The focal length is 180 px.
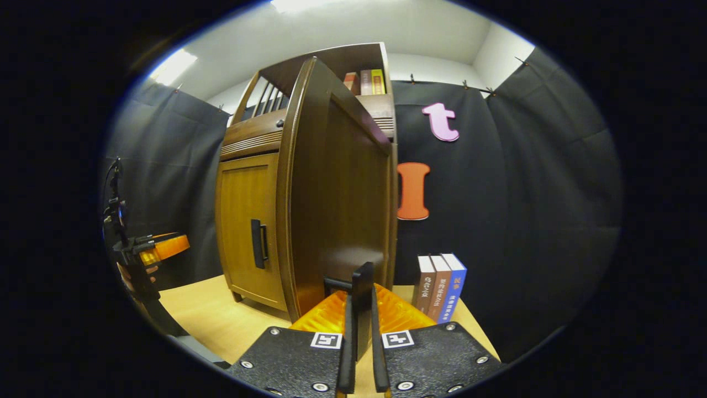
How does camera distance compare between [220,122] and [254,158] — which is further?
[220,122]

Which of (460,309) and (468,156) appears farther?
(468,156)

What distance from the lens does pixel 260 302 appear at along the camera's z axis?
454mm

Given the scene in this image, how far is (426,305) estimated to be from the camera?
377 millimetres

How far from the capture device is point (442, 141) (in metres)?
0.808

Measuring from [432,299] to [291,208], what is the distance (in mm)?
456

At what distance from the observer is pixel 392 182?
36.9 centimetres

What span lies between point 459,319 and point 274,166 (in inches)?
31.99

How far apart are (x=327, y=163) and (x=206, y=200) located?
53.06 inches

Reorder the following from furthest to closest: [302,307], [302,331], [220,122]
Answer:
[220,122]
[302,307]
[302,331]

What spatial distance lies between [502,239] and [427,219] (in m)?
0.499

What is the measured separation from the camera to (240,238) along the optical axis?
0.460 meters

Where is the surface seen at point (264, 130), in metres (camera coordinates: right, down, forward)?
(-0.272, -0.249, 0.440)

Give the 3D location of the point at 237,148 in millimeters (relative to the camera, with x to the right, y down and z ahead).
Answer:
(-388, -206, 461)

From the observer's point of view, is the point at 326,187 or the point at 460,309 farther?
the point at 460,309

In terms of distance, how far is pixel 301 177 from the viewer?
13.5 centimetres

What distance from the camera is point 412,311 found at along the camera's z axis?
90mm

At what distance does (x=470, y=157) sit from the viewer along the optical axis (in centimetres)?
77.3

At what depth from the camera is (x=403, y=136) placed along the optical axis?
2.783 ft

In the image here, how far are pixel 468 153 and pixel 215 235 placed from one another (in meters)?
1.786

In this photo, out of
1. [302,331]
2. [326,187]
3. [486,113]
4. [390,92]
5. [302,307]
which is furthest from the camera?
[486,113]

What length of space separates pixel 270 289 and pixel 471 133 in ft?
4.087

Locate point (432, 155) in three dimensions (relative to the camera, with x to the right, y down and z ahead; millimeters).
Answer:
(402, -284, 821)
